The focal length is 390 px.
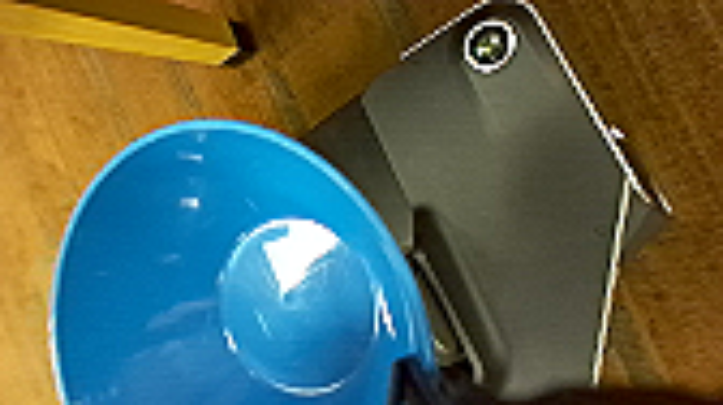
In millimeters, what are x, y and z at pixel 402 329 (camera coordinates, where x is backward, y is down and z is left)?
(-152, 50, -16)

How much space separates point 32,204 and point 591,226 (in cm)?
196.7

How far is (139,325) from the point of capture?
180 mm

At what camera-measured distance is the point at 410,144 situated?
0.492 meters

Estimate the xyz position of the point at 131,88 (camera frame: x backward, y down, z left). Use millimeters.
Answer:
(-1176, -346, 694)

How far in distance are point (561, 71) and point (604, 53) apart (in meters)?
0.292

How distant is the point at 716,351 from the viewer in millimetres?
618

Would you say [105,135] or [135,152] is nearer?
[135,152]

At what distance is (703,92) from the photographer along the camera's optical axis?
0.563m

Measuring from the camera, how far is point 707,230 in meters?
0.593

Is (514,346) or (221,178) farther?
(514,346)

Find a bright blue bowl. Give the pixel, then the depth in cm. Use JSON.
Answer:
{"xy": [230, 269], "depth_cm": 20.4}

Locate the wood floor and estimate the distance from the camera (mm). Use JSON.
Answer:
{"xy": [66, 131], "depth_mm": 1376}

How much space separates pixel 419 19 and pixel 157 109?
822mm

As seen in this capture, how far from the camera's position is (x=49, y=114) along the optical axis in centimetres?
139.8

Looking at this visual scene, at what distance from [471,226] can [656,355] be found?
47.9cm

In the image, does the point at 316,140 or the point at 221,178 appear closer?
the point at 221,178

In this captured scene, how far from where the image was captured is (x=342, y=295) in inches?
7.23

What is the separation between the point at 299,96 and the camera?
2.925ft
